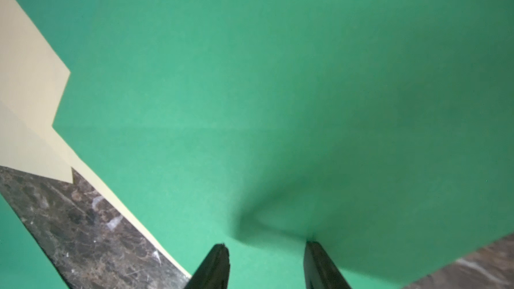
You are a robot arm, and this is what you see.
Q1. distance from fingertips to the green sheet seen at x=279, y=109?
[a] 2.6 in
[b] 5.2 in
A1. a

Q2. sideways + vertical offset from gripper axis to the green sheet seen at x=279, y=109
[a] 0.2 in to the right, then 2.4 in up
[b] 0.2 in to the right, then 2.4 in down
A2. a

